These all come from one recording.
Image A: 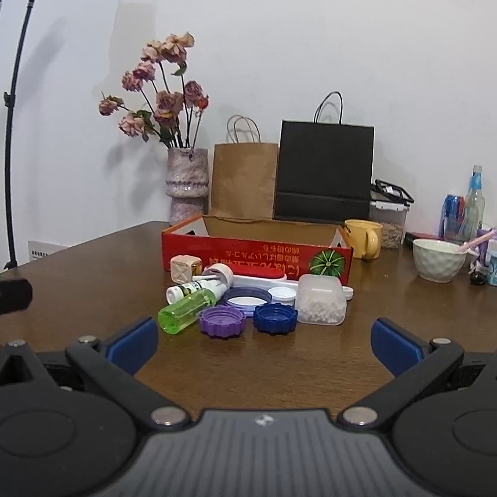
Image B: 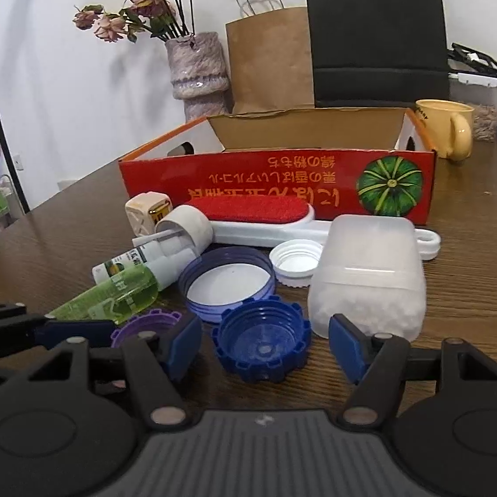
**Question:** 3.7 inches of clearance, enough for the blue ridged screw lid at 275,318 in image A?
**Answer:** Yes

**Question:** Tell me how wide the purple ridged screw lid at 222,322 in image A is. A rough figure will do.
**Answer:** 2 inches

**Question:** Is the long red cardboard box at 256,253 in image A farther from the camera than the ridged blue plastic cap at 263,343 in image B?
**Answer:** Yes

